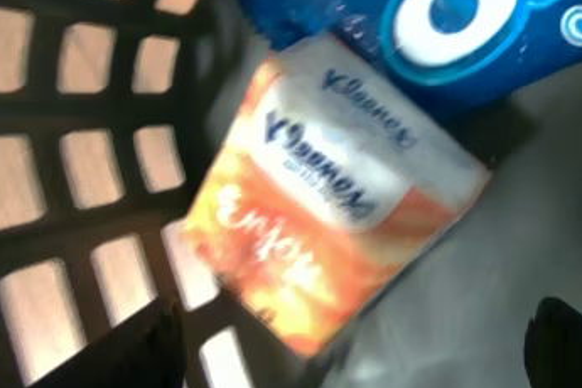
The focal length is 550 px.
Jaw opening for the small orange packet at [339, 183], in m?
0.05 m
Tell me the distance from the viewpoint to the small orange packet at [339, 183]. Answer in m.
0.12 m
